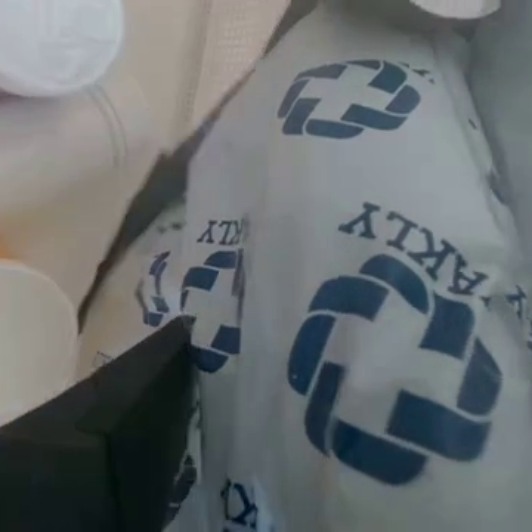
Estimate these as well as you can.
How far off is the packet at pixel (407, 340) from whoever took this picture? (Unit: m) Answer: 0.070 metres
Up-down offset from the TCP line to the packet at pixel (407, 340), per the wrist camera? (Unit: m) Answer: 0.021 metres up
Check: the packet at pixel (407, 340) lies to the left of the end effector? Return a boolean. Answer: False
